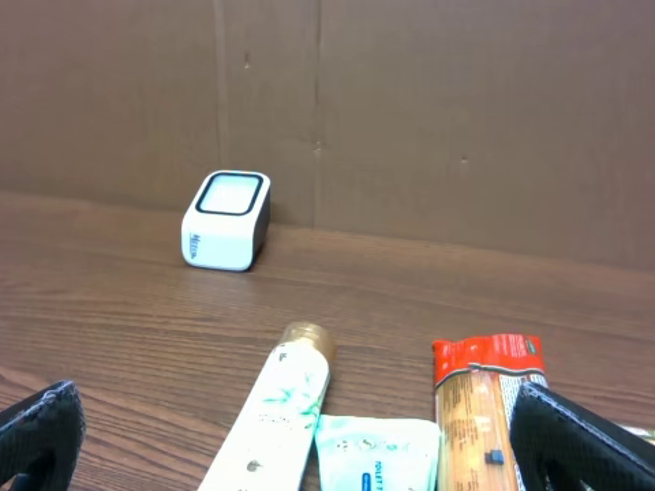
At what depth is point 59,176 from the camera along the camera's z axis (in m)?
0.74

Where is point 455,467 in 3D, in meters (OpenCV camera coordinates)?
(0.075, 0.132, 0.268)

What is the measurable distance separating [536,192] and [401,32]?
259 mm

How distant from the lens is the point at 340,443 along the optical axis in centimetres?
28.2

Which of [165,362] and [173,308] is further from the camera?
[173,308]

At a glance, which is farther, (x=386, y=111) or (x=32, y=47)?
(x=32, y=47)

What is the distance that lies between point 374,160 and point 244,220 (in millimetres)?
202

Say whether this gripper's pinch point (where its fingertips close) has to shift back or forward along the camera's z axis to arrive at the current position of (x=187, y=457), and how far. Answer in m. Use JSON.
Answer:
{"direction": "forward", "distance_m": 0.197}

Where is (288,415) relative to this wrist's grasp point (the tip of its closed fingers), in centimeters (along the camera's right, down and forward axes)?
(-1.8, 7.2, 18.3)

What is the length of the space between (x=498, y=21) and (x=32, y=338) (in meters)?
0.59

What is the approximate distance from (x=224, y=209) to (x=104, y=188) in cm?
33.2

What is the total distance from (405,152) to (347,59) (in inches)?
5.49

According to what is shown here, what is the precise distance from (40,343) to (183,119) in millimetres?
380

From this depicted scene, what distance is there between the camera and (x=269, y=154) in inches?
24.92

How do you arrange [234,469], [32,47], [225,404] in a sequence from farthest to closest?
[32,47]
[225,404]
[234,469]

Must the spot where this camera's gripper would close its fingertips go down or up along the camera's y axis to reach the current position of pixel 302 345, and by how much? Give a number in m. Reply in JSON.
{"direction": "down", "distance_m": 0.040}

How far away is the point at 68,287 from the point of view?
1.565ft

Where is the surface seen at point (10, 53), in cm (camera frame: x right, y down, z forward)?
(-50.7, -30.7, 66.4)

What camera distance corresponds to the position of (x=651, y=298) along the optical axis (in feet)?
1.67

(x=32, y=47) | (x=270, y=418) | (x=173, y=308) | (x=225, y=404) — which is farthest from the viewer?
(x=32, y=47)

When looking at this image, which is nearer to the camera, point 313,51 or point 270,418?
point 270,418

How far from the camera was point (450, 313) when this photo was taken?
1.530 ft

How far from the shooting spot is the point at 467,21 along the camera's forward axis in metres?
0.51

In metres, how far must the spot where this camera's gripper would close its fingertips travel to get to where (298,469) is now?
0.19

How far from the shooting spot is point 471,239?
2.023 ft

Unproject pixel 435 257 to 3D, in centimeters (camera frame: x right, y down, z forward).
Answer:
(13.8, 1.5, 58.2)

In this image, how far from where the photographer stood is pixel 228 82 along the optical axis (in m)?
0.60
